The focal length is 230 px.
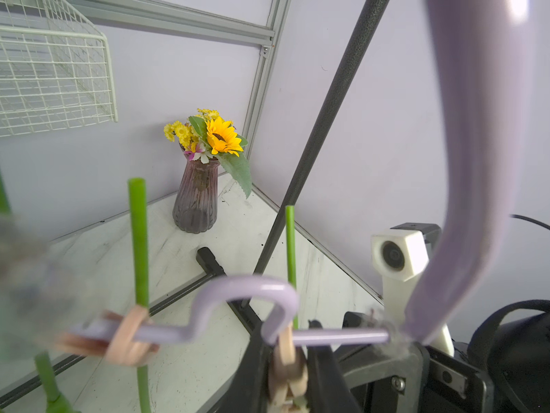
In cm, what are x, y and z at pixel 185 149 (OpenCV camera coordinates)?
(-16.5, -10.0, 44.1)

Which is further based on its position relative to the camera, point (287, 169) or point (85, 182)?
point (287, 169)

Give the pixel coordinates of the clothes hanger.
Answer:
(476, 143)

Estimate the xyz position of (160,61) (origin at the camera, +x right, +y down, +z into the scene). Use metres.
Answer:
(-0.212, -0.255, 0.445)

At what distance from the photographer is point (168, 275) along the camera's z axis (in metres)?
0.50

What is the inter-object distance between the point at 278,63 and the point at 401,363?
0.66 metres

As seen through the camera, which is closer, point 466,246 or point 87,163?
point 466,246

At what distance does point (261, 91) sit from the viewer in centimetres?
66.9

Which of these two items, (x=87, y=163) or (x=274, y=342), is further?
(x=87, y=163)

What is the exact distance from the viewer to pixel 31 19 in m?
0.30

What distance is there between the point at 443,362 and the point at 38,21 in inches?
21.07

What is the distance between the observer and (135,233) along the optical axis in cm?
8.6

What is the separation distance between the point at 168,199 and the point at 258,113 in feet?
1.14

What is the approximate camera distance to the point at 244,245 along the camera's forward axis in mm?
610

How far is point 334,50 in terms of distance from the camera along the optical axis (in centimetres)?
51.8

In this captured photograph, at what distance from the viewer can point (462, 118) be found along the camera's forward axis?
0.05 meters

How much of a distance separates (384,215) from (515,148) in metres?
0.59

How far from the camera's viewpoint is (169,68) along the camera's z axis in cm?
46.5
